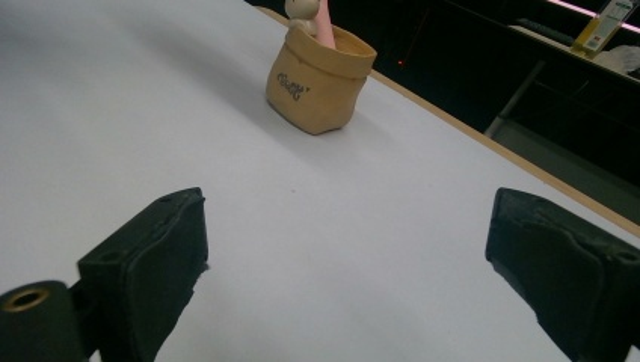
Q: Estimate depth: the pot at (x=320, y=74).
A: Seen from the camera, the pot at (x=320, y=74) lies at a depth of 26.0 cm.
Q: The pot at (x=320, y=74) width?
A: The width across the pot at (x=320, y=74) works out to 7.8 cm.
